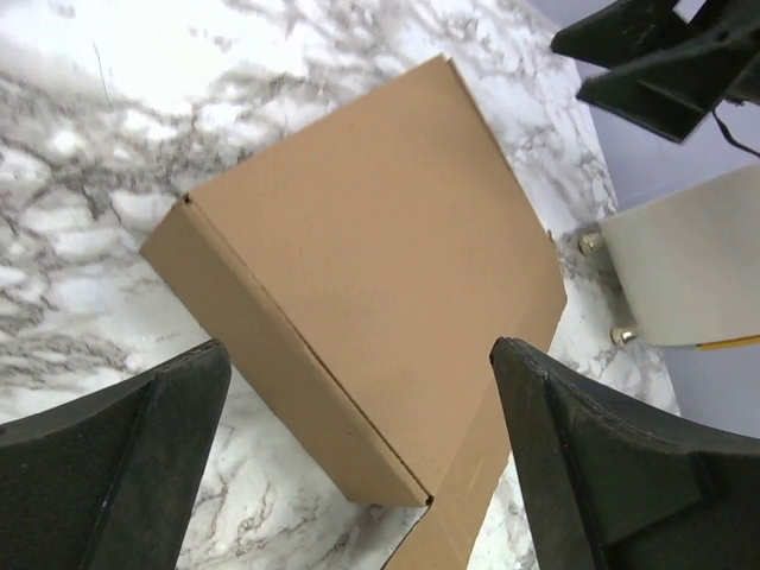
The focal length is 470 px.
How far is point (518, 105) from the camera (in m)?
0.58
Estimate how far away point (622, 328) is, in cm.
59.5
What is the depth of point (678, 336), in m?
0.53
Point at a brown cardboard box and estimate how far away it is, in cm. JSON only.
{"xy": [360, 261], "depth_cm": 23.9}
